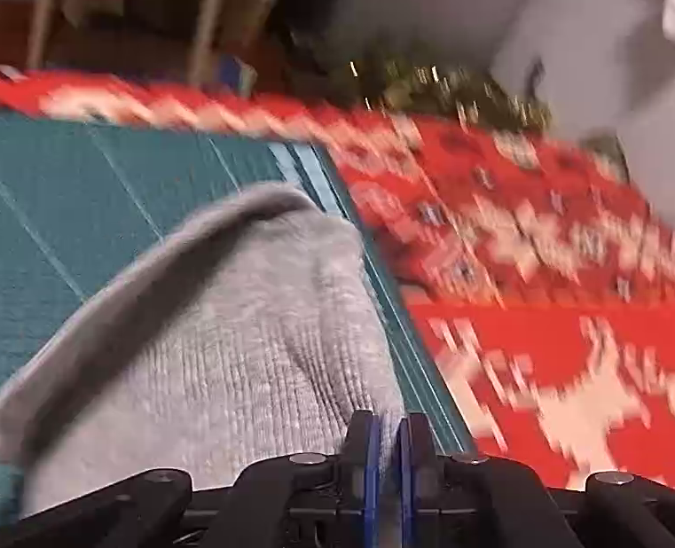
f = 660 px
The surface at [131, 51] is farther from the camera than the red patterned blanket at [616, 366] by 1051 mm.
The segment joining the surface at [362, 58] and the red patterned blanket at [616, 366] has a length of 1353 mm.
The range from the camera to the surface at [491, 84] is 1789 mm.
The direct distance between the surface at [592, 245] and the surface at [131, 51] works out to 1266 mm.
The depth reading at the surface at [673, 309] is 447 mm.
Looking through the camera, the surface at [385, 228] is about 409 mm away.
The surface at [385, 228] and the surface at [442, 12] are 1412 mm apart.
